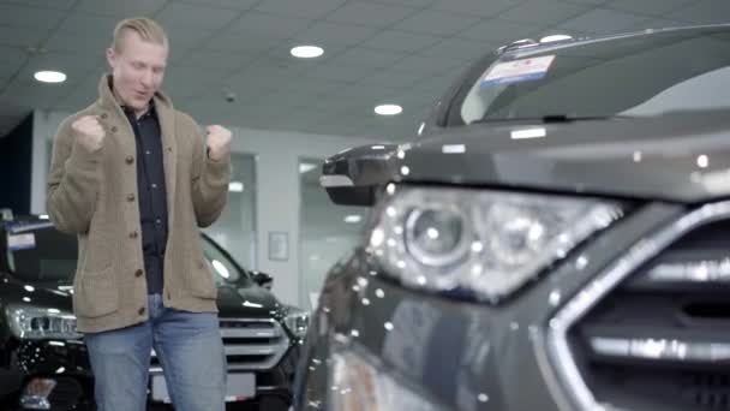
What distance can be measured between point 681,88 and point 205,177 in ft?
4.35

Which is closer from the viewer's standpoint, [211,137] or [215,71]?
[211,137]

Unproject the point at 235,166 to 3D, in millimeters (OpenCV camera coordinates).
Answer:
(-1811, -548, 13445)

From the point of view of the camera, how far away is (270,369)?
4285 millimetres

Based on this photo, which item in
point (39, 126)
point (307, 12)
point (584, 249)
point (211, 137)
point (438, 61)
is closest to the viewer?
point (584, 249)

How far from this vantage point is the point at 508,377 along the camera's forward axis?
2.55 feet

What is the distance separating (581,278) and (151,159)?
1766 millimetres

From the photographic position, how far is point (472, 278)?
32.5 inches

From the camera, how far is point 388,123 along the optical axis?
41.8ft

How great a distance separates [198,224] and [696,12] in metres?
6.96

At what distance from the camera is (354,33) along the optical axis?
855cm

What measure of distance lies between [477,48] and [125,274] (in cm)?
723

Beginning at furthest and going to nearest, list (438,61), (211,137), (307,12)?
1. (438,61)
2. (307,12)
3. (211,137)

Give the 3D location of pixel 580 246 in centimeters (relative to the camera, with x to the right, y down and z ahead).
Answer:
(18, 3, 80)

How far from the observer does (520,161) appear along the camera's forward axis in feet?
2.80

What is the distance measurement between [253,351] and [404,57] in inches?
219

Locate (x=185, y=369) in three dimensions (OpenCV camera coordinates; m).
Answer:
(-0.45, 0.41, 2.39)

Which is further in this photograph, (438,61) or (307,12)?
(438,61)

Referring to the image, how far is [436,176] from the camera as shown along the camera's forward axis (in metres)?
0.89

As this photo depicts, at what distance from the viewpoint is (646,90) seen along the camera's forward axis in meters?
1.50

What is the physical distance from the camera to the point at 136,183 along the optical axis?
7.68ft

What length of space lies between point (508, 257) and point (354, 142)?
1327 centimetres
